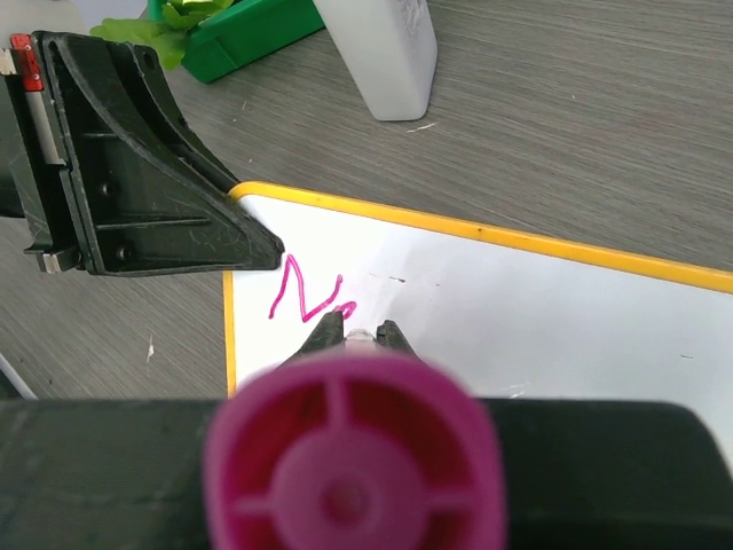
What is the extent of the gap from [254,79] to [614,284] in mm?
403

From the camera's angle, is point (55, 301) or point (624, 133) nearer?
point (624, 133)

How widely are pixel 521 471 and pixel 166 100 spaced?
0.764ft

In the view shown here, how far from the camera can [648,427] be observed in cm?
3.9

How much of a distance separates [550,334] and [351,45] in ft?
0.764

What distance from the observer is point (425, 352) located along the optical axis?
0.613 ft

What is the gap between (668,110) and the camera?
298mm

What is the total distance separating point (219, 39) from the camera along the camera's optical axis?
15.99 inches

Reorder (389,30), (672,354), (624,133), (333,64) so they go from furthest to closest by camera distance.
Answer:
(333,64), (624,133), (389,30), (672,354)

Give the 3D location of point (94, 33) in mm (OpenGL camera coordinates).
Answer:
(-223, 197, -362)

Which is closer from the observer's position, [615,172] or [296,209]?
[296,209]

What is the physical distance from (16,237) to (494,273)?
54.3 centimetres

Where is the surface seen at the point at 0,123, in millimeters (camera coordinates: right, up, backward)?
(-144, 59, -174)

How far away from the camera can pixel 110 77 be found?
7.24 inches

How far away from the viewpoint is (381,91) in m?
0.334

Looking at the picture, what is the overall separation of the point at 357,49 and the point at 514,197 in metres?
0.147

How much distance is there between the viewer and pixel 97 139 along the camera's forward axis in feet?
0.612

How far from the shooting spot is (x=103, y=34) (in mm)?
363

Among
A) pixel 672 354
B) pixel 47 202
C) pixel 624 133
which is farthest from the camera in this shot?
pixel 624 133

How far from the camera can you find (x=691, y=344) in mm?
139

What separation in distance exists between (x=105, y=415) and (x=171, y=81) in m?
0.530

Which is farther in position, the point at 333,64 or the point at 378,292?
the point at 333,64

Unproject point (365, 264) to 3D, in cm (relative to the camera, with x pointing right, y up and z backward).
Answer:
(-0.1, 0.4, -19.0)
